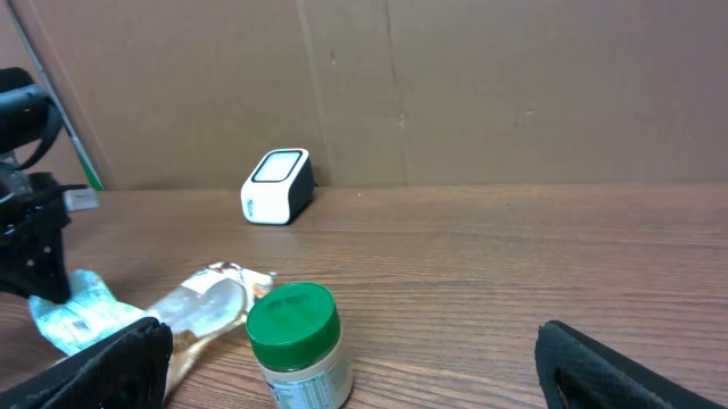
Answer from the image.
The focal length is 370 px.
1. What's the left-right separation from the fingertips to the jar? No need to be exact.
5 cm to the left
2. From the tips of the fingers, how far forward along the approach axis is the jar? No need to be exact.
approximately 12 cm
